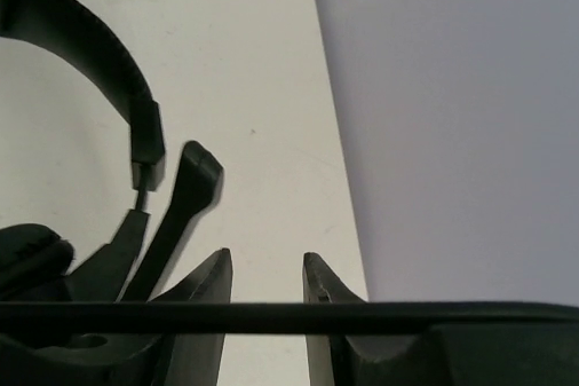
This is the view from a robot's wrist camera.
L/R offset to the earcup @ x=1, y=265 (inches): 3 to the left
